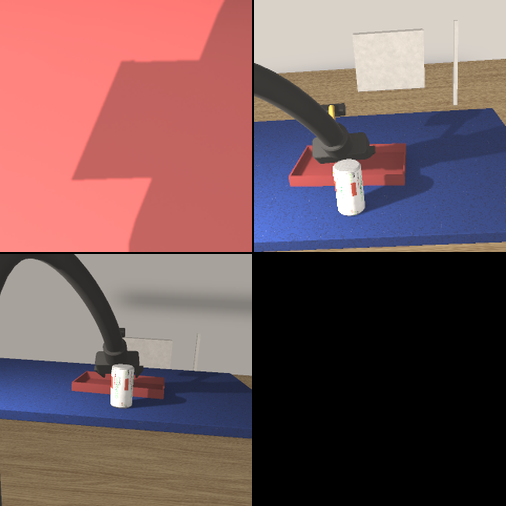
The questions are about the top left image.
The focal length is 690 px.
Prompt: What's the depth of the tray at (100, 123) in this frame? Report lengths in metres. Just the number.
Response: 0.209

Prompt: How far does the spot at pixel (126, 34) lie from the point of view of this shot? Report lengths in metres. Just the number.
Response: 0.221

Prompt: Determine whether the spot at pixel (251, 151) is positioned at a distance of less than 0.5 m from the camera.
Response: Yes.

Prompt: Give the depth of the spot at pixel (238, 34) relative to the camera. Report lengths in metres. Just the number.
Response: 0.223

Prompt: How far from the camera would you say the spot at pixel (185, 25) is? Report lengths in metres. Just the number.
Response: 0.224

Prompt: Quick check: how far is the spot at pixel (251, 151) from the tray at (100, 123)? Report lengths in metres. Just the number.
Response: 0.046

